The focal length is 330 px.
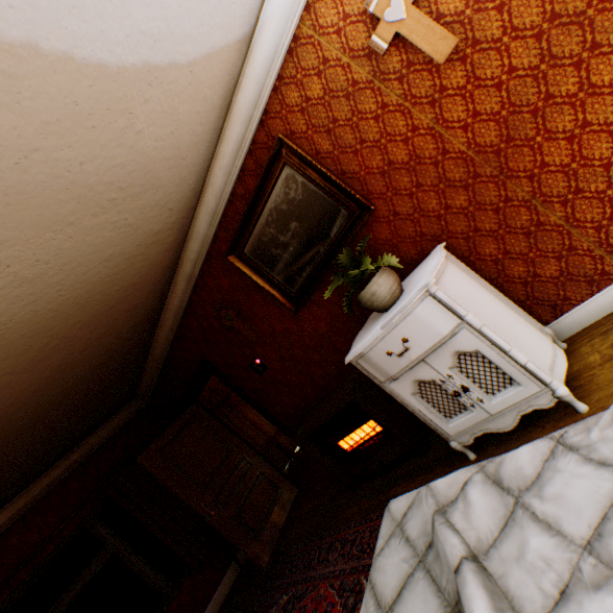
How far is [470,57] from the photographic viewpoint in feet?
6.61

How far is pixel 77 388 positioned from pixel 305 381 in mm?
2660

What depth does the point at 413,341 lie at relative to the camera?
2199mm

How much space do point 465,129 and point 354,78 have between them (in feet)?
2.76

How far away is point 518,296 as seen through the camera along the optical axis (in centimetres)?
255

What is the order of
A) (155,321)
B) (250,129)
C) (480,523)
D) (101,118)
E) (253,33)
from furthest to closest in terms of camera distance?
(155,321) > (250,129) > (253,33) > (101,118) > (480,523)

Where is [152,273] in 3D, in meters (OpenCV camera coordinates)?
(-1.63, -0.35, 3.52)

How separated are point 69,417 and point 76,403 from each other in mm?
272

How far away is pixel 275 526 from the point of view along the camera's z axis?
496 cm

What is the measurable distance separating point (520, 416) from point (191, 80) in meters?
3.24

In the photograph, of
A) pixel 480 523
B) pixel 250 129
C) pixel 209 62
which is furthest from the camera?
pixel 250 129

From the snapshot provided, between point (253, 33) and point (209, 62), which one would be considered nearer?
point (209, 62)

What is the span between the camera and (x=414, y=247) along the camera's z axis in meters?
2.71

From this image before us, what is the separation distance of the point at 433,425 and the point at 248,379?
2652mm

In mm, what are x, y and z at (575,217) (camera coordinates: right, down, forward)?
(1758, -585, 2171)

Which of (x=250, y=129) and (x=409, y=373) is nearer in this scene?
(x=409, y=373)

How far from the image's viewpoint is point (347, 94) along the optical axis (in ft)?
7.84

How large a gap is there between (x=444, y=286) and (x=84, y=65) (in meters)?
2.26

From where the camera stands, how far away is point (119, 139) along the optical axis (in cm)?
203

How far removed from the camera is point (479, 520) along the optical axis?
0.88 m

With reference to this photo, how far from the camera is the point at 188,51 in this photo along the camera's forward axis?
2014mm

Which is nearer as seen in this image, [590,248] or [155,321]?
[590,248]

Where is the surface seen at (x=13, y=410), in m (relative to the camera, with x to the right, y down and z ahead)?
(-2.71, 0.95, 3.09)
